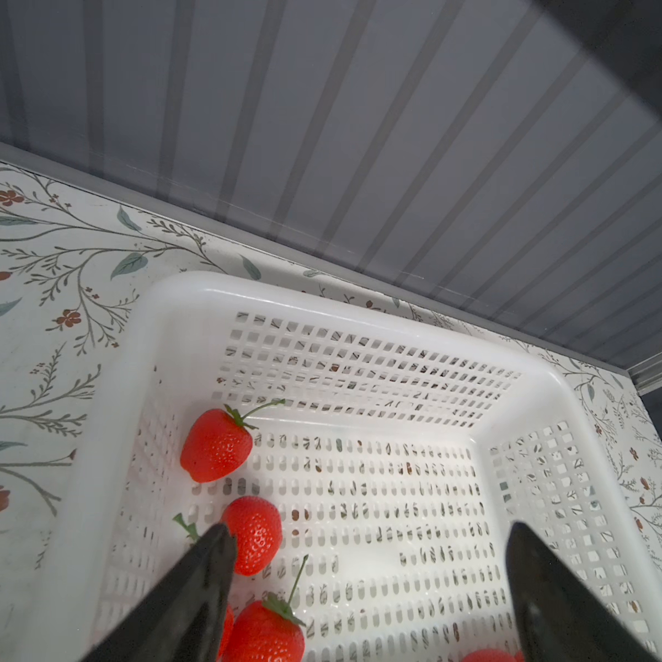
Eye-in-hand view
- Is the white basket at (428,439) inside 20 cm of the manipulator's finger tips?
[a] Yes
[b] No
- b
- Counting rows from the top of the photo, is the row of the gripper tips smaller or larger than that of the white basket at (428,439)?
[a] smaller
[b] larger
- b
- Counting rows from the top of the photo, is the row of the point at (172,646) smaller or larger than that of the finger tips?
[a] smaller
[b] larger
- b
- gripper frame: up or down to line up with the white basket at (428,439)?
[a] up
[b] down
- b
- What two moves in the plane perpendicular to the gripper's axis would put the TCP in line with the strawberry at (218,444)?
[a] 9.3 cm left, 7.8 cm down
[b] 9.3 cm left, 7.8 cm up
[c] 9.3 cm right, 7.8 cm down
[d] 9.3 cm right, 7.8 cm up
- a
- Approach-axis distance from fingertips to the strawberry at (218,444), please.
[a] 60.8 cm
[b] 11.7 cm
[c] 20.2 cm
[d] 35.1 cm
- b
